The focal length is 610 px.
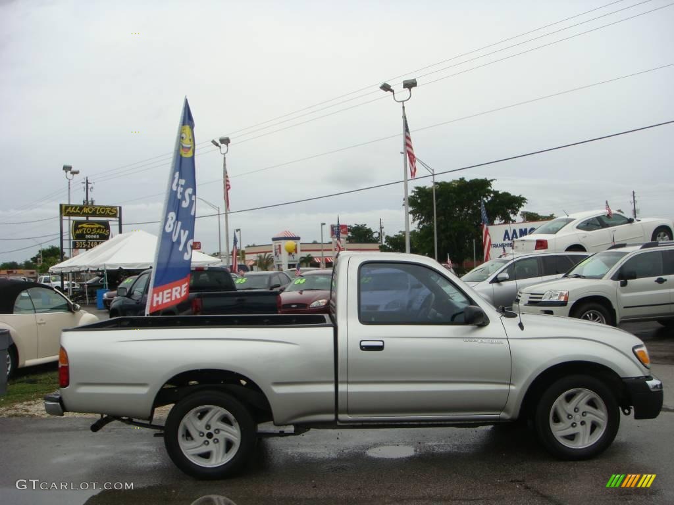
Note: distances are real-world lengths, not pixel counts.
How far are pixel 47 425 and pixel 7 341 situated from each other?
201 cm

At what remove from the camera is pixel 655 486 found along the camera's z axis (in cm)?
458

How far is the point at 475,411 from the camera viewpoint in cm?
495

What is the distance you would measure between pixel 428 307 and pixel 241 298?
5.71m

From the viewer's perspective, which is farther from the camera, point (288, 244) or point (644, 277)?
point (288, 244)

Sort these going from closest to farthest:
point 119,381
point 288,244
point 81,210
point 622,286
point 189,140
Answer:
point 119,381, point 189,140, point 622,286, point 81,210, point 288,244

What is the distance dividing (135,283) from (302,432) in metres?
11.7

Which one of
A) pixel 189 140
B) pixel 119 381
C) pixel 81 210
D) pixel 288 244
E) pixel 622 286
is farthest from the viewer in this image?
pixel 288 244

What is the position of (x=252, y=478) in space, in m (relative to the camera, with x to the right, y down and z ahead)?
(-0.69, 1.85, 4.97)

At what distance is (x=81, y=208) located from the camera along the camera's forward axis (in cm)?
4022

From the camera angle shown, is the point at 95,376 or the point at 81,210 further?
the point at 81,210

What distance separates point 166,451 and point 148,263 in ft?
66.7

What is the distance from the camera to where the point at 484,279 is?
15.0m

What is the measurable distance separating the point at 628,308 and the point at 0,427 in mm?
10418

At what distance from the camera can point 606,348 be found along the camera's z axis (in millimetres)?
5062

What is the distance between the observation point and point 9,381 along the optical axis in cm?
949

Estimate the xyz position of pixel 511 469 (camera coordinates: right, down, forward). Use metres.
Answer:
(1.44, 1.80, 5.02)

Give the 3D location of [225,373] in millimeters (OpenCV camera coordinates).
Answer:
(-904, 979, 4914)

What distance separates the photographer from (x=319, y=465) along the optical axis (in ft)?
17.4

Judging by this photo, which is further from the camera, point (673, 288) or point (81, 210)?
point (81, 210)

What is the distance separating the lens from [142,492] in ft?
15.5

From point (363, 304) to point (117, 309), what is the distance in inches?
465

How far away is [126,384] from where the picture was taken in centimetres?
479
